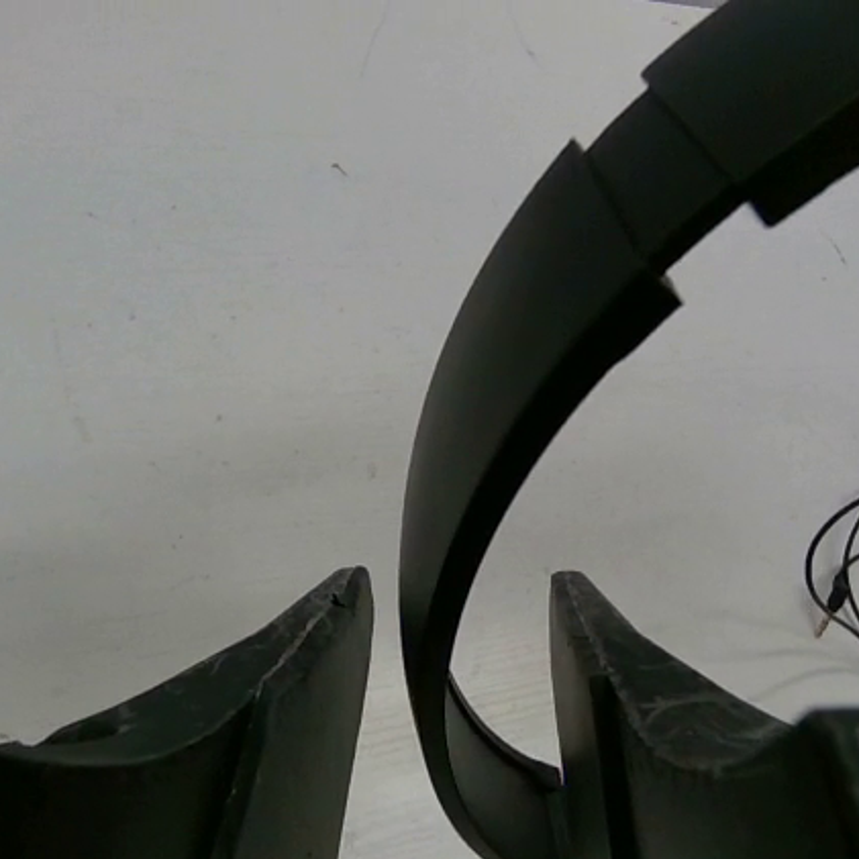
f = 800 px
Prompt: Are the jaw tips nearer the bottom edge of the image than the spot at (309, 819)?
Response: No.

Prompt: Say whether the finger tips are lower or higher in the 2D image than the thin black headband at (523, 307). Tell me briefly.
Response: The finger tips are lower in the 2D image.

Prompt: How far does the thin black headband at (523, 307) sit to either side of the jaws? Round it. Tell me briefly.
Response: About 1 centimetre to the right, I think.

